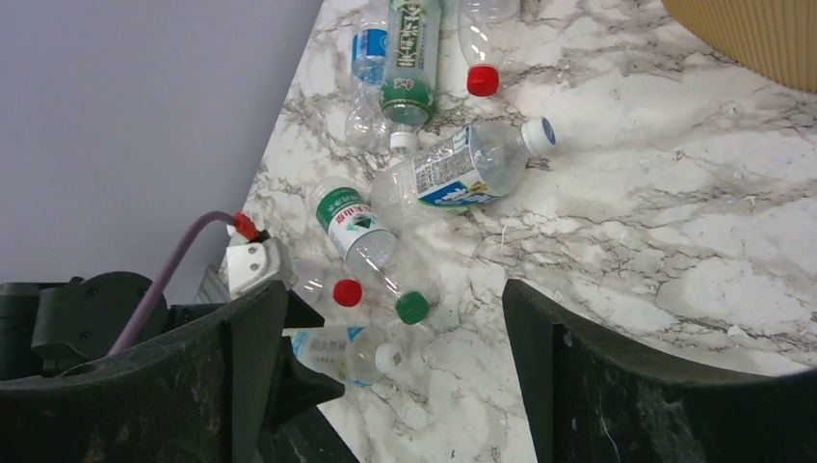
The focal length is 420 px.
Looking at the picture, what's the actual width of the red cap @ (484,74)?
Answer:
Around 3.1 centimetres
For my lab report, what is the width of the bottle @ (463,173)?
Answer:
Around 6.9 centimetres
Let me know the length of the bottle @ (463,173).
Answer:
Around 19.2 centimetres
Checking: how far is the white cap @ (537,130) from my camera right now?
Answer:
Around 35.1 centimetres
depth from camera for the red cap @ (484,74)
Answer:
Around 40.8 centimetres
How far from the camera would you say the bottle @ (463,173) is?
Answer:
Around 37.4 centimetres
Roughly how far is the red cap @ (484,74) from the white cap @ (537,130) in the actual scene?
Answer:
Around 9.6 centimetres
